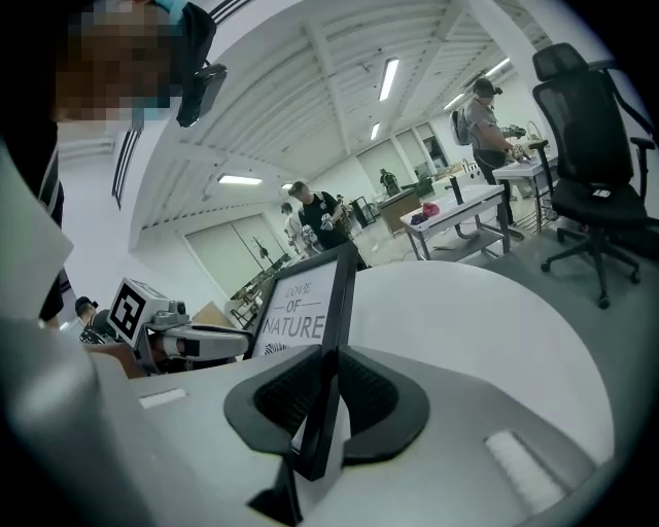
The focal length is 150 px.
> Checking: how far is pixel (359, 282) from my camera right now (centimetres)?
Approximately 28.9 centimetres.
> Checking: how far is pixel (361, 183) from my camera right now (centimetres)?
Approximately 497.2 centimetres.
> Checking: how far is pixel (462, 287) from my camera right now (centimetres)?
Approximately 13.7 centimetres.
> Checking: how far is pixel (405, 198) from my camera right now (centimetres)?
Approximately 271.0 centimetres.
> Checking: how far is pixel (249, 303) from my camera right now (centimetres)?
Approximately 327.0 centimetres.
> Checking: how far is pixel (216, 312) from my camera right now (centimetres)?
Approximately 276.8 centimetres.
